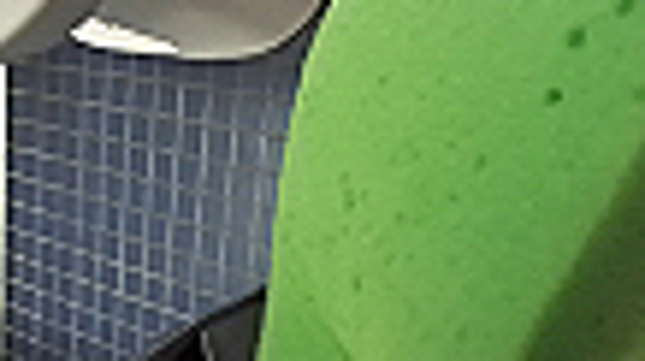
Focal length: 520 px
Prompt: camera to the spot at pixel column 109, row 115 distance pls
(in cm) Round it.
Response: 88 centimeters

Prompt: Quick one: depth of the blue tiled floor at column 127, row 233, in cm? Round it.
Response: 89 centimeters

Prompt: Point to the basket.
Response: I'd need a view that shows the basket, and this one doesn't.

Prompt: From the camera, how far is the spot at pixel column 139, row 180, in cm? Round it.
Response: 86 centimeters

